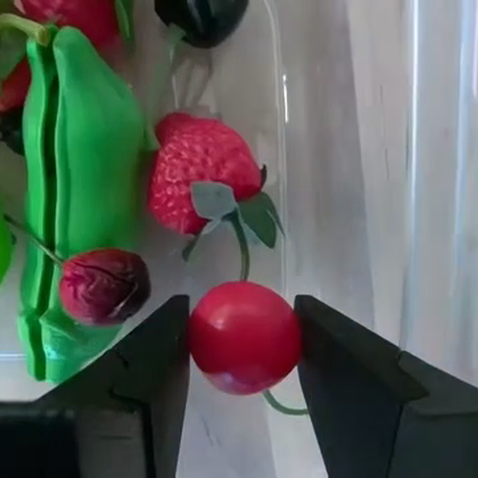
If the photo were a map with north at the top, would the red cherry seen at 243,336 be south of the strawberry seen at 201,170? yes
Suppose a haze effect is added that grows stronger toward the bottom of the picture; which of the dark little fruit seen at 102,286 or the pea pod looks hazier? the dark little fruit
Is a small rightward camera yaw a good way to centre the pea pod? no
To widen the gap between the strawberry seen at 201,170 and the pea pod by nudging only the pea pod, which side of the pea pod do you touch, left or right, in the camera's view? right
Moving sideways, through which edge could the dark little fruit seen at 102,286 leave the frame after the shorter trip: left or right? left
